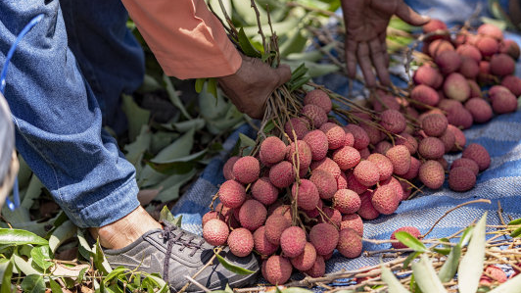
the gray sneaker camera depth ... 4.5ft.
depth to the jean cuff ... 4.5ft.
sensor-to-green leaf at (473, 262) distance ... 3.9ft.
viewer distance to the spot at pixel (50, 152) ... 4.4ft.
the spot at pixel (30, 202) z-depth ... 5.3ft.
